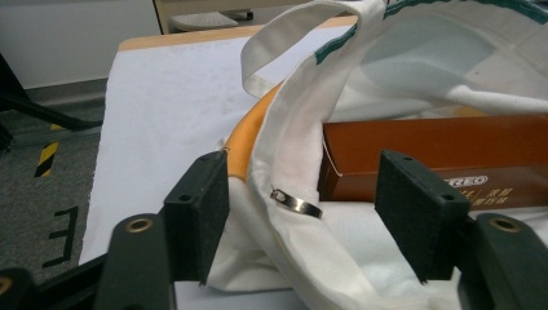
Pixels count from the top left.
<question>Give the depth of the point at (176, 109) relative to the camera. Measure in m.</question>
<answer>0.296 meters</answer>
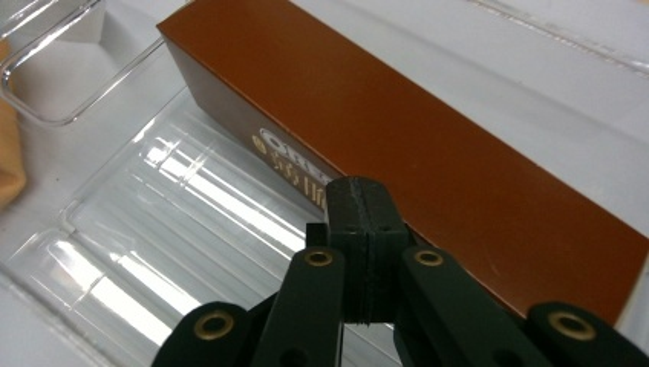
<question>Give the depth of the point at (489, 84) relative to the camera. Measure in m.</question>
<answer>0.198 meters</answer>
